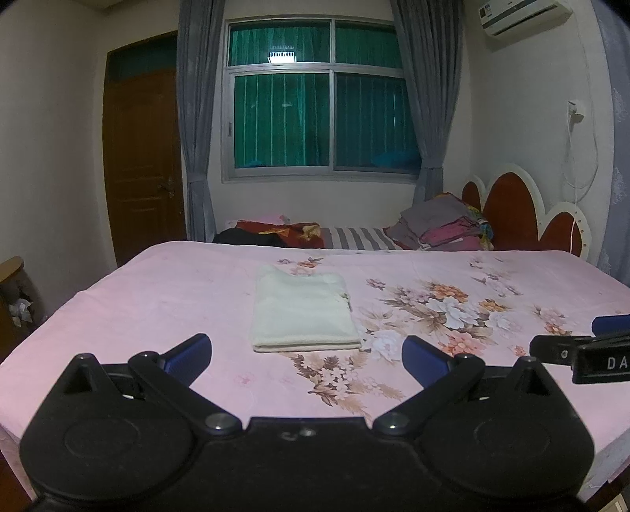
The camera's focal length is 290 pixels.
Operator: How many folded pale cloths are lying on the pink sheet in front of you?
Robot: Just one.
Operator: How far does the point at (134,119) lie from the point of view of this shot? Measure in mm.
Robot: 1854
Operator: Give me the depth of the spot seen at (301,310). Measure in mm.
Robot: 527
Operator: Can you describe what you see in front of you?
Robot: I see a bedroom with a pink floral sheet on a bed and a folded pale cloth on top, with more bedding, a window with grey curtains and a brown door behind, and a black gripper in the foreground.
Operator: Now find how far the spot seen at (301,310) is from the brown door seen at (144,157). Measure in mm.
Robot: 2182
Operator: distance from camera to the pink floral bed sheet seen at (157,291)? Measure in mm.
Robot: 607
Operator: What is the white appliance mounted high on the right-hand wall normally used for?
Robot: It is an air conditioner, used for cooling the room.
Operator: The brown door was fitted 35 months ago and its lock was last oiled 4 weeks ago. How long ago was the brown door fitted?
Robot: The brown door was fitted 35 months ago.
